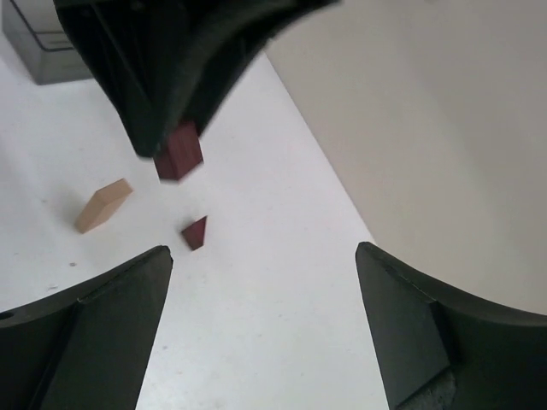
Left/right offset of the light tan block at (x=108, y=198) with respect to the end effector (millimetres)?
left by 138
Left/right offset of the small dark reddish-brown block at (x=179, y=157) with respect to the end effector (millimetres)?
left by 49
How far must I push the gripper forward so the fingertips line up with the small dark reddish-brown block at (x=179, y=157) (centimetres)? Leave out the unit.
6.5
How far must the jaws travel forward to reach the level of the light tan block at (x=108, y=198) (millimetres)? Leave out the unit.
112
